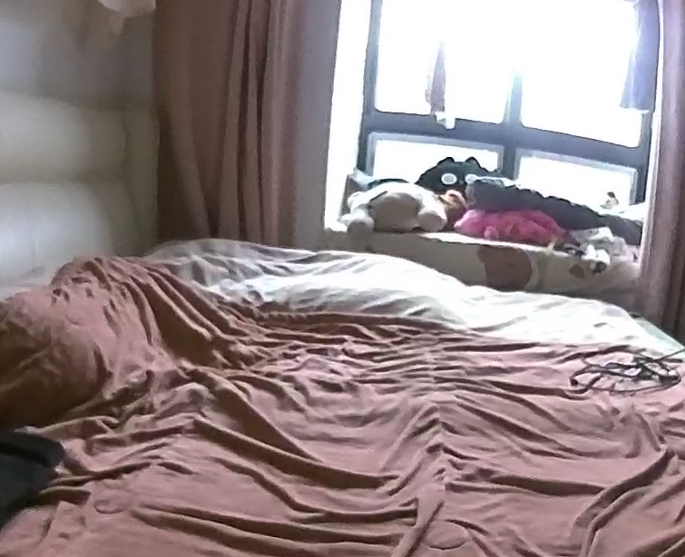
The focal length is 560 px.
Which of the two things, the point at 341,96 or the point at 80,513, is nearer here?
the point at 80,513

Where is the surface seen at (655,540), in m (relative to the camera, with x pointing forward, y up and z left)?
(0.502, -0.279, -0.351)

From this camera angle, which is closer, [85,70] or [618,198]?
[85,70]

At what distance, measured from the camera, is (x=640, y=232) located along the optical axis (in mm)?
2035

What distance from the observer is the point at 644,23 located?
2082 millimetres

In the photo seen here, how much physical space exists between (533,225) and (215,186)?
1209 mm

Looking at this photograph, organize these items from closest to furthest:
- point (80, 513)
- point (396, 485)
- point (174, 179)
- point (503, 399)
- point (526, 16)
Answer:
point (80, 513)
point (396, 485)
point (503, 399)
point (174, 179)
point (526, 16)

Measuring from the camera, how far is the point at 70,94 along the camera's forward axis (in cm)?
151.7

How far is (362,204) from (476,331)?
87.0 cm

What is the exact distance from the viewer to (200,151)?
78.50 inches

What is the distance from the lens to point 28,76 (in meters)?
1.305

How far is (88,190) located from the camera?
1607 mm

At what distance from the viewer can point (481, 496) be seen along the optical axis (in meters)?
0.622

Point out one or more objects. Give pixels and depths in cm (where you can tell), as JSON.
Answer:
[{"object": "bed", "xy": [396, 473], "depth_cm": 68.0}, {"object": "curtained window", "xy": [513, 56]}]

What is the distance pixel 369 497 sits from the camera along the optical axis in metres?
0.617

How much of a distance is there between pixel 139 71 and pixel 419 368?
1587mm

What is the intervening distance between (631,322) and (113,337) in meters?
1.477

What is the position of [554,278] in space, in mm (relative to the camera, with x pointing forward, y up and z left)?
(1974, 19, -779)
